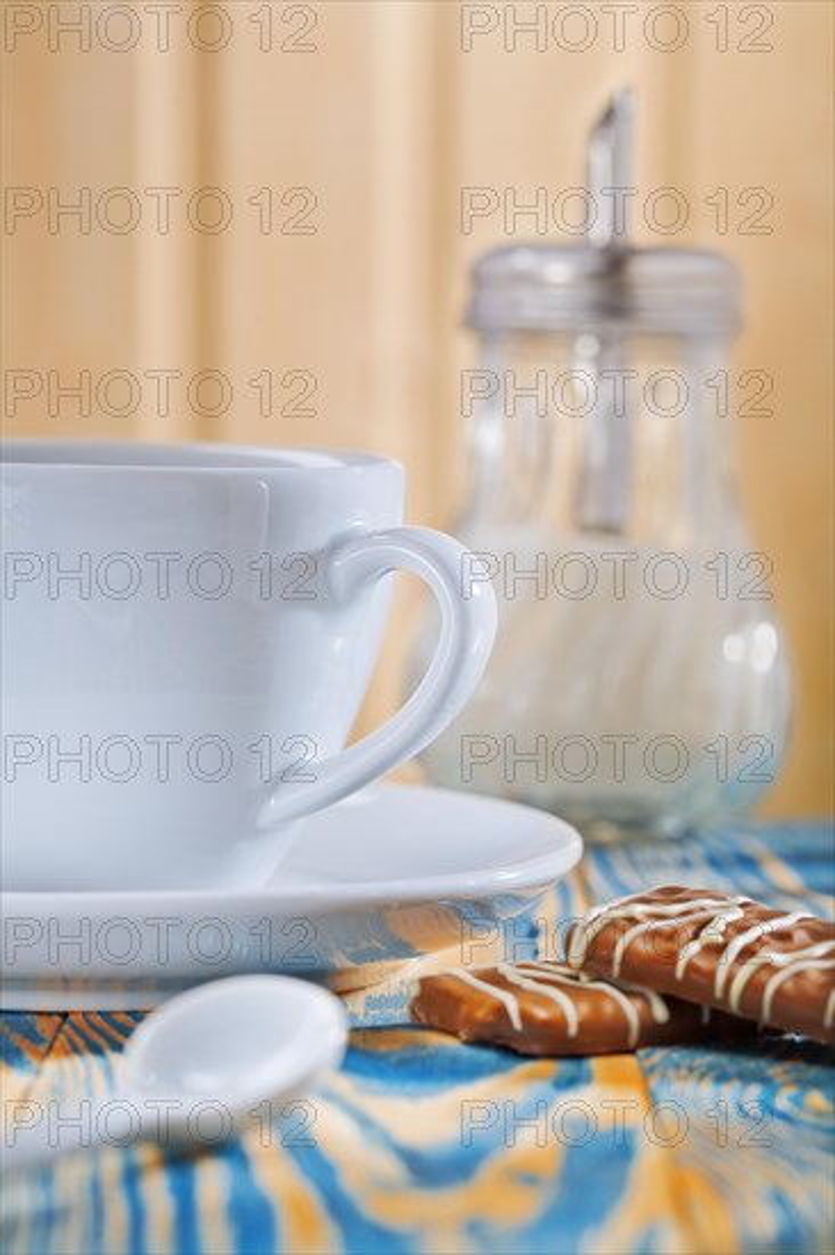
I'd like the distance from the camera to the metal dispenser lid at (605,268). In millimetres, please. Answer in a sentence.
Relative to the camera, the metal dispenser lid at (605,268) sits at a depth of 719 mm.
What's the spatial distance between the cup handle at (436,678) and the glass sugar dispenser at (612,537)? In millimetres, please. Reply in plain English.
Straight-line distance, the cup handle at (436,678) to the glass sugar dispenser at (612,537): 206 mm.
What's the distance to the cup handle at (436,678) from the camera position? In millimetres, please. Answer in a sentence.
From the viewpoint of this photo, the cup handle at (436,678) is 534 mm away.
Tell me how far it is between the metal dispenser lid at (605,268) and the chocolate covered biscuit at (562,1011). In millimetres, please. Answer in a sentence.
Between the metal dispenser lid at (605,268) and the chocolate covered biscuit at (562,1011), the distance is 256 mm.
